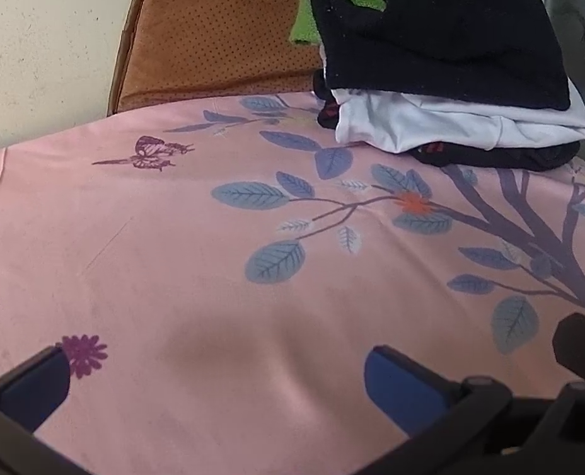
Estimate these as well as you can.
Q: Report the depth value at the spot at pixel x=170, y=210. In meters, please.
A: Around 0.281 metres.
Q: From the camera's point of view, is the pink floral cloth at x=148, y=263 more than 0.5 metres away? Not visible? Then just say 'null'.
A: no
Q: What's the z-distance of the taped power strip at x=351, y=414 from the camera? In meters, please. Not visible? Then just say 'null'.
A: null
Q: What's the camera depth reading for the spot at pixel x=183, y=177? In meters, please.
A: It's 0.310 metres away.
